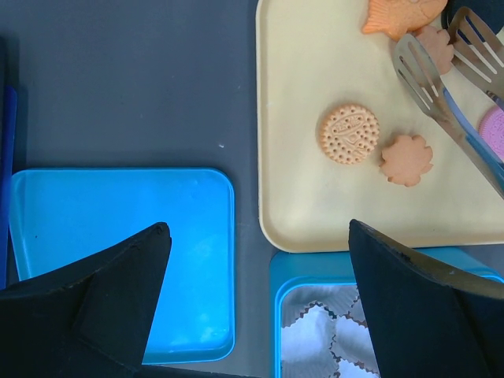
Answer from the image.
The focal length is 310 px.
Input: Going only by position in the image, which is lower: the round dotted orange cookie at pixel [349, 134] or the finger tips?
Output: The finger tips.
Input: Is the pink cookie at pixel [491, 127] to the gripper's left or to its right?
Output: Right.
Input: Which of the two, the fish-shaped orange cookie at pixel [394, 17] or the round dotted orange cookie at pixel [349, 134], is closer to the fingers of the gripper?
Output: The round dotted orange cookie.
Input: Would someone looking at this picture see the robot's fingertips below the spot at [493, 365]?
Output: Nope.
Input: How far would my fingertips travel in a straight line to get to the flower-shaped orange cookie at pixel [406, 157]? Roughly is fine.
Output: 17 centimetres.
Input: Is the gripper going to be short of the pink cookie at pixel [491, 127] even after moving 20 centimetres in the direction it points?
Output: Nope.
